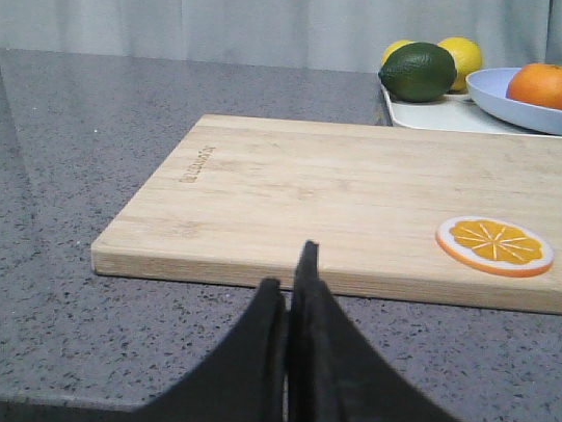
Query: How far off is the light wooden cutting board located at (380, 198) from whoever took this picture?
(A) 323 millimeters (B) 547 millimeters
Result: (A)
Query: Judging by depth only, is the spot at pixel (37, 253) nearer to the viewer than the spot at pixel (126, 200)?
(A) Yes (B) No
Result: (A)
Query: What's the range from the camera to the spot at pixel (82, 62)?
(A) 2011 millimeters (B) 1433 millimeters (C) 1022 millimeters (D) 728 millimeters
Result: (D)
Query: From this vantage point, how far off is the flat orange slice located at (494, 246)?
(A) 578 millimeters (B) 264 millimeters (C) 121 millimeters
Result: (B)
